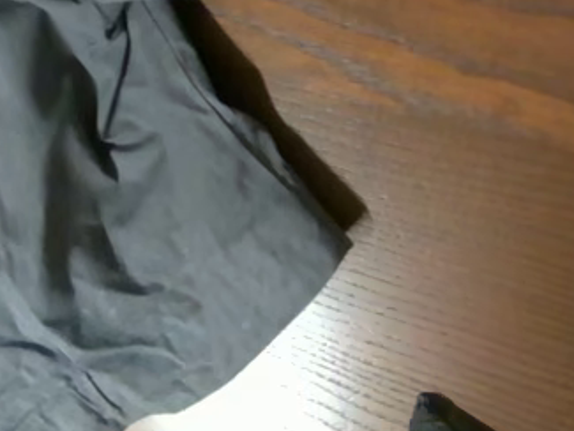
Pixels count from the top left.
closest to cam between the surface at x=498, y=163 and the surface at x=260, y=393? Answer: surface at x=498, y=163
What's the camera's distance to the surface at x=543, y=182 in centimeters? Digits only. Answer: 25.3
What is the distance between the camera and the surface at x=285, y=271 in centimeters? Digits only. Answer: 27.9
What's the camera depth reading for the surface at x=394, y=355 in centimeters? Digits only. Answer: 28.7
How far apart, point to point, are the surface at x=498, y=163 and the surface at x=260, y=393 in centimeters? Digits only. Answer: 16.2
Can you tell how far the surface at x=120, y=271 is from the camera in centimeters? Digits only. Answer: 30.3
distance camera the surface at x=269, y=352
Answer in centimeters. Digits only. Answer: 30.1
